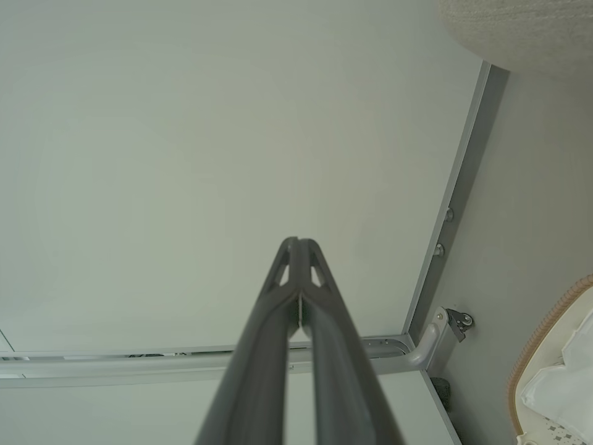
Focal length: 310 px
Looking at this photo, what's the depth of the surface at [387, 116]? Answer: 610 mm.
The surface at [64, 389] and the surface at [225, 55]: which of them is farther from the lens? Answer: The surface at [64, 389].
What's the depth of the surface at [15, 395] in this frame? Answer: 699 mm.
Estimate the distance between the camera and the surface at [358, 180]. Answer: 675 mm.
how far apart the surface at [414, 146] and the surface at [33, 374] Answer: 1099 mm.
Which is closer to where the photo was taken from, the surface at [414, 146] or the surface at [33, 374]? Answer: The surface at [414, 146].
